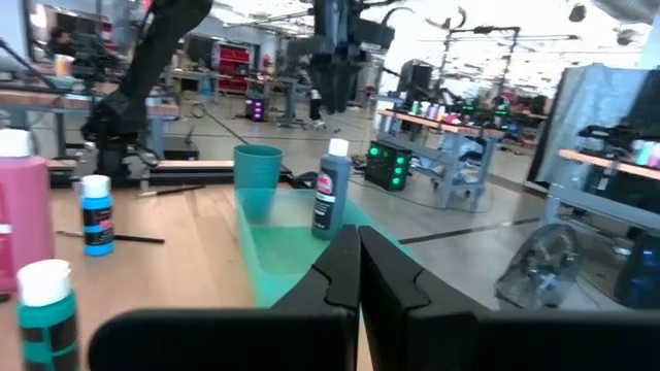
Estimate the camera's range to the small blue bottle @ [95, 192]. (Unit: cm)
Answer:
40.3
What is the longest dimension of the small blue bottle @ [95, 192]? (Unit: cm)
Answer:
10.5
